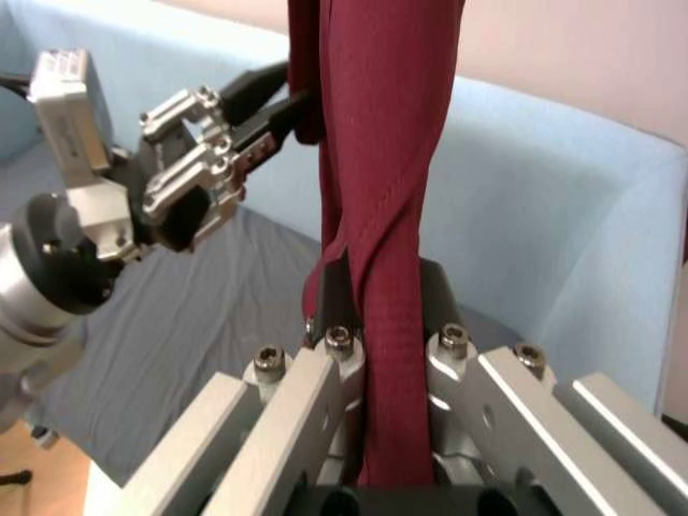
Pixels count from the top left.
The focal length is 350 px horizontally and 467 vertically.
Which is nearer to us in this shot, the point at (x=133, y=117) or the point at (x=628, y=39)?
point at (x=628, y=39)
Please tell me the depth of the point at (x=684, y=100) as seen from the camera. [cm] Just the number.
58.6
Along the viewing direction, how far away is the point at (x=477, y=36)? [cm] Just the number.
67.6
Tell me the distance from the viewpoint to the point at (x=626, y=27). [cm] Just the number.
56.8
